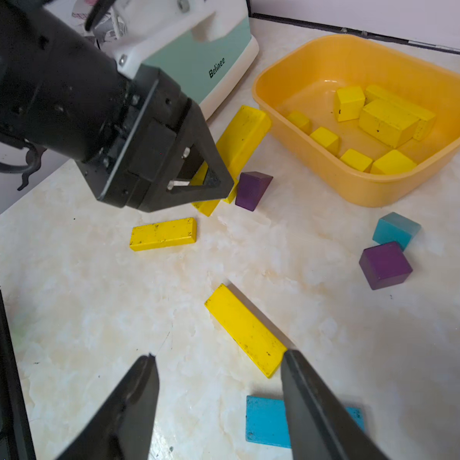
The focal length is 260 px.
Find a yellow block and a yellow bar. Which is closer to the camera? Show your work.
Yellow block: pixel (245, 328), depth ~ 25.3 cm
Yellow bar: pixel (242, 136), depth ~ 21.0 cm
Comparison: 21.0 < 25.3
Answer: yellow bar
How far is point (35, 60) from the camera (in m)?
0.108
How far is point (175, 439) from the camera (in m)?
0.236
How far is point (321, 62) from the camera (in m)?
0.393
